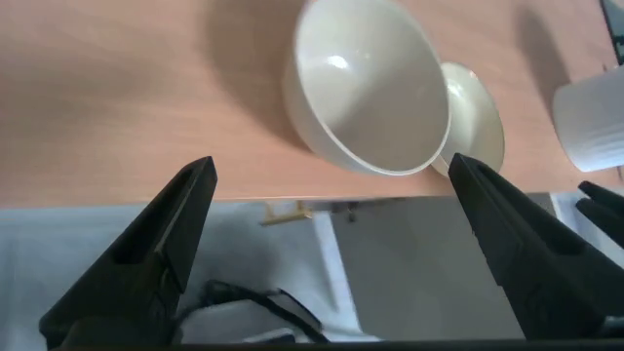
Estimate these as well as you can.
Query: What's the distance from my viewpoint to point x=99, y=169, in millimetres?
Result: Approximately 187 mm.
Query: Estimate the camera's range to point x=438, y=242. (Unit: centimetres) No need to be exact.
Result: Depth: 71 cm.
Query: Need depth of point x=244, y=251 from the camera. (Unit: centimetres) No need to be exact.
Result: It's about 101 cm away.
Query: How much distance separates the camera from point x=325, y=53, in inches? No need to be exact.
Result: The camera is 11 in from point x=325, y=53.
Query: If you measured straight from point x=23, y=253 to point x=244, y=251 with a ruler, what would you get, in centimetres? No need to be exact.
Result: Somewhere around 54 cm.
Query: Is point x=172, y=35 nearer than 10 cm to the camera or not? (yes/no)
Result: No
